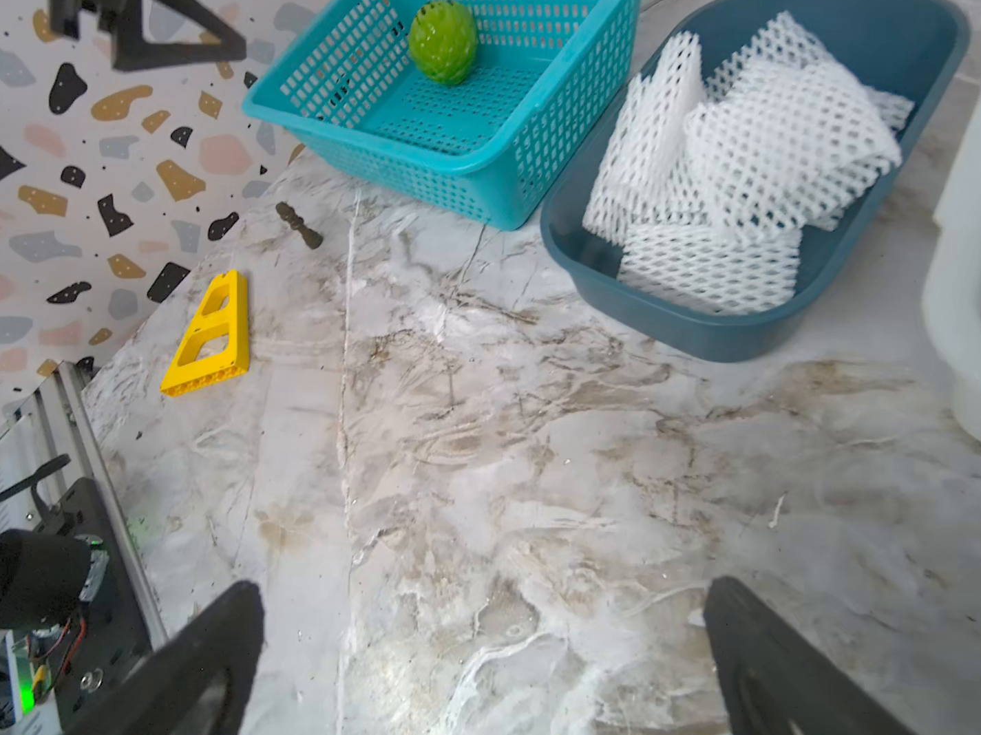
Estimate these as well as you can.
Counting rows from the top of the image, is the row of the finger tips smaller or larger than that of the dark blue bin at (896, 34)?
larger
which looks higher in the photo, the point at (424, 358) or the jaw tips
the point at (424, 358)
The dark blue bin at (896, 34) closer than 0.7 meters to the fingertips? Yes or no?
yes
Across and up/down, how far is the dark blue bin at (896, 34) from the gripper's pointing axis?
right by 0.248 meters, up by 0.117 meters
